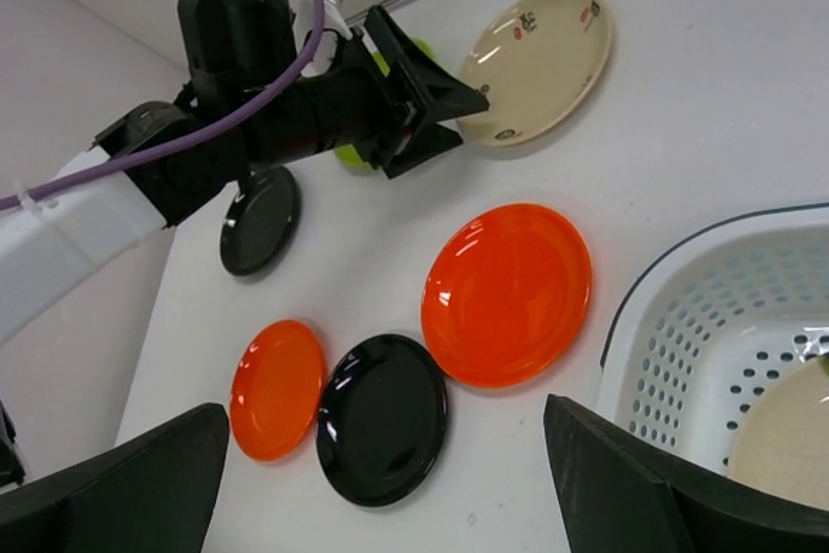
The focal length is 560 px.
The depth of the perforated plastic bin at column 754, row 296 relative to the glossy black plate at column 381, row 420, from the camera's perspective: closer.
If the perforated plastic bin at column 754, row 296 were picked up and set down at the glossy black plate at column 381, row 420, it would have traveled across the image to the left.
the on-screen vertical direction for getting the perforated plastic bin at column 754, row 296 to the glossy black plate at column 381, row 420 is down
